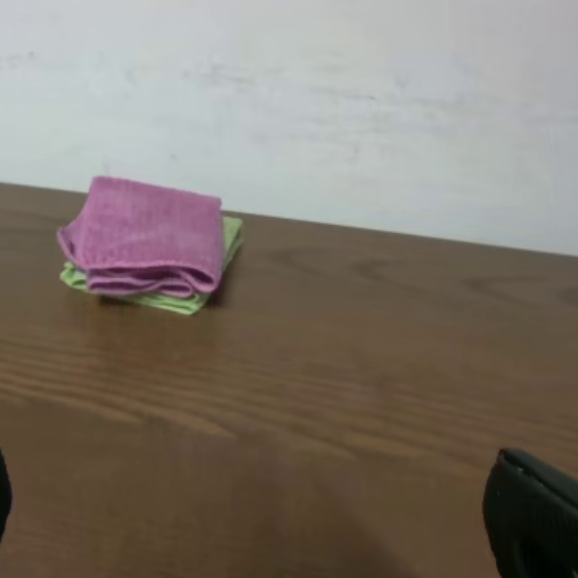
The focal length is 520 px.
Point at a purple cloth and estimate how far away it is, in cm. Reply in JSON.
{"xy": [145, 240], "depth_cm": 42.3}
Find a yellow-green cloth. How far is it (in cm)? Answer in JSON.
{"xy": [183, 305], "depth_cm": 43.8}
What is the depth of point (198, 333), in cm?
41.7
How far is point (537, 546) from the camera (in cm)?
8.0
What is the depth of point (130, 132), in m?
0.638
